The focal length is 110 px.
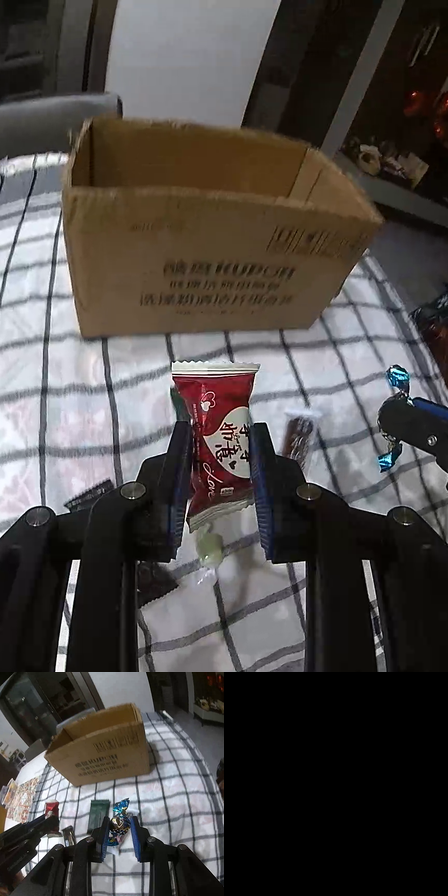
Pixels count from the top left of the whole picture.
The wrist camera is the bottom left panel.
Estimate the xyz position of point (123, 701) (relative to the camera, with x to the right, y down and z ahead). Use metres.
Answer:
(0.109, -0.992, 0.993)

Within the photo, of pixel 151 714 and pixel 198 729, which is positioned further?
pixel 198 729

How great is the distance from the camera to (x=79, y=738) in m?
0.329

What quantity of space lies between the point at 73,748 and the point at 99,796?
0.144 m

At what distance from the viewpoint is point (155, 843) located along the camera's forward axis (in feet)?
0.221

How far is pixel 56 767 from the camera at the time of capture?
0.245m

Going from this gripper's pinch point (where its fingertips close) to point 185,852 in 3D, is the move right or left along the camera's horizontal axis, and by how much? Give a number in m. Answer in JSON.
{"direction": "right", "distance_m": 0.042}

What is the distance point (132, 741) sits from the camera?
0.579ft

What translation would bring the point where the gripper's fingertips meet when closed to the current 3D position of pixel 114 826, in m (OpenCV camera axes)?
(-0.008, 0.002, -0.015)

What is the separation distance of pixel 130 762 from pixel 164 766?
10.5 centimetres

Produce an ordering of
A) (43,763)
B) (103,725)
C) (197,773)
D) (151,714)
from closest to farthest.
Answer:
(197,773), (103,725), (151,714), (43,763)

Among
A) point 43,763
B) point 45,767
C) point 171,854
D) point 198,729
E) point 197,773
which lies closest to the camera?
point 171,854

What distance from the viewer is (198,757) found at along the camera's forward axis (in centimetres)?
23.1

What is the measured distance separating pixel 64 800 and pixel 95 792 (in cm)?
12.1

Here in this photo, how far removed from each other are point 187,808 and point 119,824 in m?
0.172

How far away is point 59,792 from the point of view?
35.4 cm

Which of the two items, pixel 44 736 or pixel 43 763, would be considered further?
pixel 44 736

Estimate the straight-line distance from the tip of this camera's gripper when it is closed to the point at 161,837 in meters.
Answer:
0.117

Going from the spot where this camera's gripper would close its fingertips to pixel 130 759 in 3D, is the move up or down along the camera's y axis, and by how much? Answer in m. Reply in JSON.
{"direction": "up", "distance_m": 0.096}

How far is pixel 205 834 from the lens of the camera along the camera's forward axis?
0.136 meters

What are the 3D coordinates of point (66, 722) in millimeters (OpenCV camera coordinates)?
(-331, -444, 625)

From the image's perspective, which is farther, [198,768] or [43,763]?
[43,763]

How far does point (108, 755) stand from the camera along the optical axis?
21.2cm

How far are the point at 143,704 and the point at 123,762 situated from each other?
1256 millimetres

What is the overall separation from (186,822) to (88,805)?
24.4cm

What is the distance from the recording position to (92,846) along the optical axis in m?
0.071

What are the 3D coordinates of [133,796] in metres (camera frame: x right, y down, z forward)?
(0.051, 0.029, 0.248)
